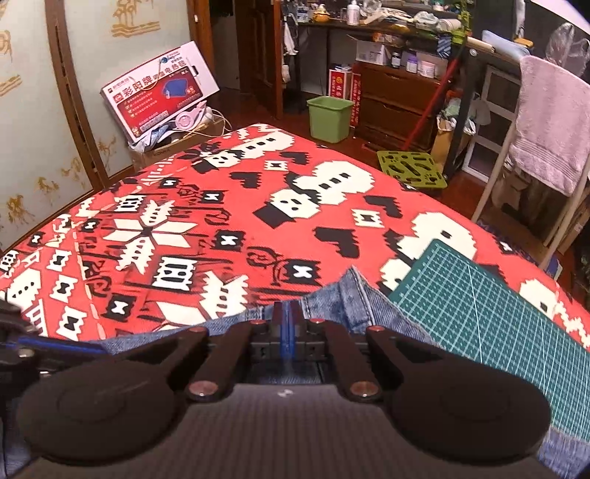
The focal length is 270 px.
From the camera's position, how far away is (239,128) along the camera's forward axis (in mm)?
1706

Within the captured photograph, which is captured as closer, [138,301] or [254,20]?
[138,301]

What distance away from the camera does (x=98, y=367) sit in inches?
2.10

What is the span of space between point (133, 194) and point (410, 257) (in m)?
0.298

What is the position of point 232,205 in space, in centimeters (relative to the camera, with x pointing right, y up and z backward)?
(-5.0, 3.6, -26.0)

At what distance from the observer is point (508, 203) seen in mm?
992

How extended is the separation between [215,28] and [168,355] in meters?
3.116

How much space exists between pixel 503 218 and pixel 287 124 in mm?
1425

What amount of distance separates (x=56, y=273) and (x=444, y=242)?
1.218 ft

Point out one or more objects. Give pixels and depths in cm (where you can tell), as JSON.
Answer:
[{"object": "printed box", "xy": [159, 92], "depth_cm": 106.3}, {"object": "green cutting mat", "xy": [479, 313], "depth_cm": 16.4}, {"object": "blanket", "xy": [221, 206], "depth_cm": 25.9}, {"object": "green bin", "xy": [329, 118], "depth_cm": 138.4}, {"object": "towel", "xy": [549, 122]}]

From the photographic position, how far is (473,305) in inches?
6.72

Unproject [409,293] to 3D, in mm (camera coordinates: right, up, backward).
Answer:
(91, -37, -183)

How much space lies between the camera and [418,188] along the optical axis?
1.059 m

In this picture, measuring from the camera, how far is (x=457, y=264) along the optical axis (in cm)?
20.0

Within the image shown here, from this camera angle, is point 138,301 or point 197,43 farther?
point 197,43

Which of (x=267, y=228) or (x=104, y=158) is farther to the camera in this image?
(x=104, y=158)

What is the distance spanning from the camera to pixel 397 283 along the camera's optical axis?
0.191 m

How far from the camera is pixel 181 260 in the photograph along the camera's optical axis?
21.0cm
